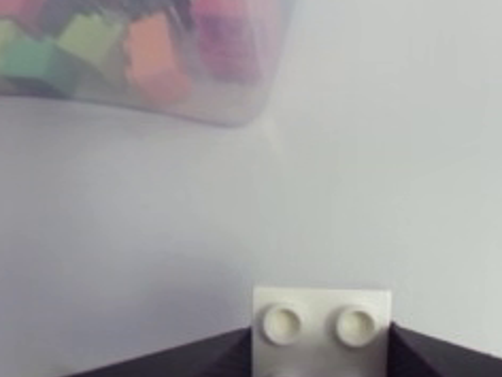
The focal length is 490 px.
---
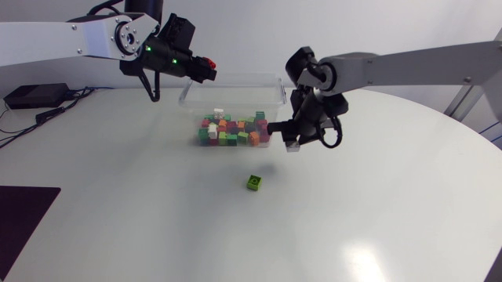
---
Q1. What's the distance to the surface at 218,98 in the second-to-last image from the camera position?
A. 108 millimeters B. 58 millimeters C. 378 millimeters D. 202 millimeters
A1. D

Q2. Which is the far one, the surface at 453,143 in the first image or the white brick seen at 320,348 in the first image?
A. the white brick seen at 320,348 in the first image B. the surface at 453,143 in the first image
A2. B

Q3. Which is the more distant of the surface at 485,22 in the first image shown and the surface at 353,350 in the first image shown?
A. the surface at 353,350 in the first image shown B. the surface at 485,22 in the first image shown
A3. B

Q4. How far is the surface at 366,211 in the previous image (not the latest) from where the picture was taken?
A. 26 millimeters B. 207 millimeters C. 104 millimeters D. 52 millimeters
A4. B

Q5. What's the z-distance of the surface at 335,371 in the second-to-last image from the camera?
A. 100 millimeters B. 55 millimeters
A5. A

